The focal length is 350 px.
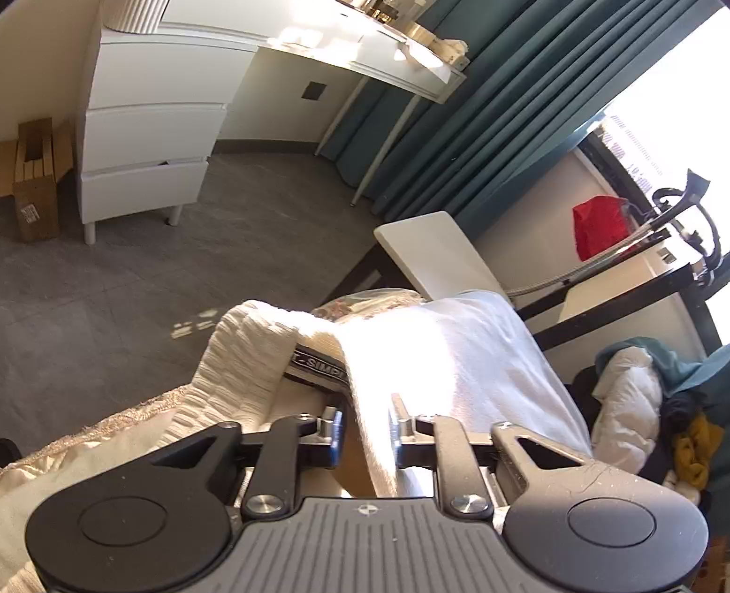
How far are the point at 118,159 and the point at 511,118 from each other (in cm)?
126.0

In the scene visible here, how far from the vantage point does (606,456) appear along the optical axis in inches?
25.68

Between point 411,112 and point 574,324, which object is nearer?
point 574,324

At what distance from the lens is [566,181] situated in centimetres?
111.4

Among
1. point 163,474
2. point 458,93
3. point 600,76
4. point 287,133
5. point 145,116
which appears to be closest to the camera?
point 163,474

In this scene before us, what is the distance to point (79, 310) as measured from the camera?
0.690 m

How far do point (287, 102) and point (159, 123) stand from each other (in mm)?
767

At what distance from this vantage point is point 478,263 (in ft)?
3.259

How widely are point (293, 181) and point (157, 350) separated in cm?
94.9

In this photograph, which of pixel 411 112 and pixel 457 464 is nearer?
pixel 457 464

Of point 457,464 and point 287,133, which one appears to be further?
point 287,133

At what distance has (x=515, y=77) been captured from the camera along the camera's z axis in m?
1.024

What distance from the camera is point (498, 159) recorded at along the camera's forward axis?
1171 millimetres

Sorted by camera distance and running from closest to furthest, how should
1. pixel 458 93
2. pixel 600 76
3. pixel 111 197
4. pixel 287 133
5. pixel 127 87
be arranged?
pixel 127 87
pixel 111 197
pixel 600 76
pixel 458 93
pixel 287 133

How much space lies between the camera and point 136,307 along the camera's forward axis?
79.8cm

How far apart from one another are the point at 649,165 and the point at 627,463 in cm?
107.2

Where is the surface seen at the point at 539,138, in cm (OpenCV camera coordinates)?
(61.8, -57.4, 104.8)

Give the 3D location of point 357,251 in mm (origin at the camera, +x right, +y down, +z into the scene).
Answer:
(-29, -181, 1411)

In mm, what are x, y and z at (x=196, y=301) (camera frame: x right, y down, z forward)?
(-478, 10, 913)

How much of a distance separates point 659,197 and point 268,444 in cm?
131.5

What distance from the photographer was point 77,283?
2.361 feet

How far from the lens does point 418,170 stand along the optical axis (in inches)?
55.69

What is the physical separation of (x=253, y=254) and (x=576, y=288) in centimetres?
99.2
